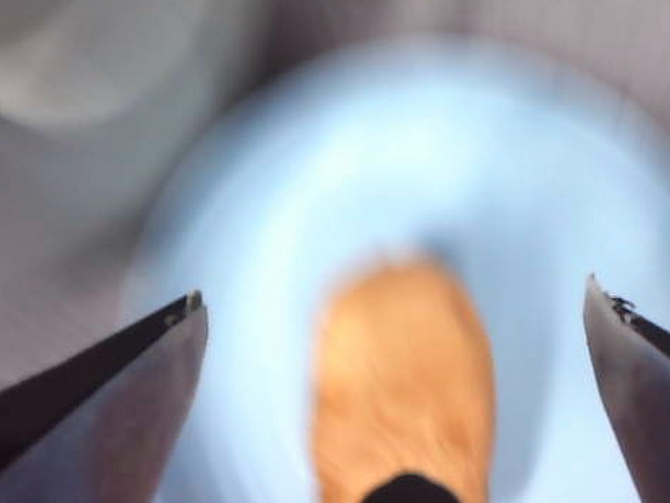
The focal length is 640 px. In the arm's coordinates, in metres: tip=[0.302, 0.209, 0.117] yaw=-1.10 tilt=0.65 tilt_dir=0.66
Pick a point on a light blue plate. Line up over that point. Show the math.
Light blue plate: at (476, 154)
Where the gripper would land: (416, 319)
Gap right in the image ≈ 0.015 m
Gap up in the image ≈ 0.061 m
Image right, in the arm's axes = (cos(yaw), sin(yaw)) = (cos(-1.10), sin(-1.10)) = (0.454, -0.891)
Image up, in the arm's axes = (-sin(yaw), cos(yaw)) = (0.891, 0.454)
Move = gap right × image right + gap up × image up = 0.015 × (0.454, -0.891) + 0.061 × (0.891, 0.454) = (0.061, 0.014) m
Goal = tip + move = (0.302, 0.209) + (0.061, 0.014) = (0.363, 0.223) m
Distance to move = √(0.061² + 0.014²) = 0.063 m
Lined up before moving (within 0.02 m)? 0.063 ≥ 0.02, so no
